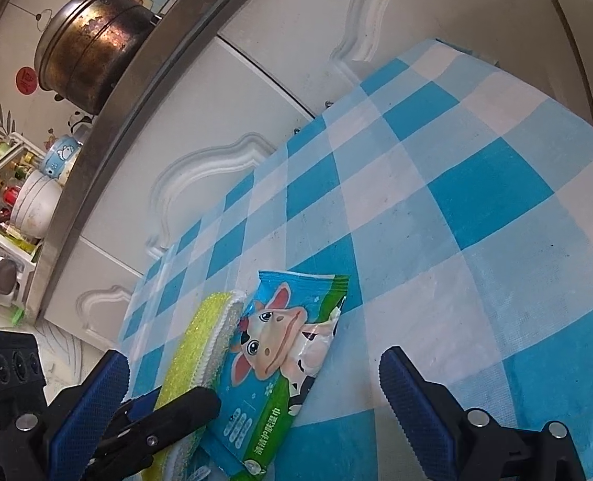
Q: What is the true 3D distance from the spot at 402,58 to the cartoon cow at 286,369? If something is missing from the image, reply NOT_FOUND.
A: 32.4 centimetres
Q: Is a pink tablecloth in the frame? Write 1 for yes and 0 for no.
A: 0
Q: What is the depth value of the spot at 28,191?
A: 44.7 centimetres
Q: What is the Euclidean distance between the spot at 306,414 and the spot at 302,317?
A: 4.9 centimetres
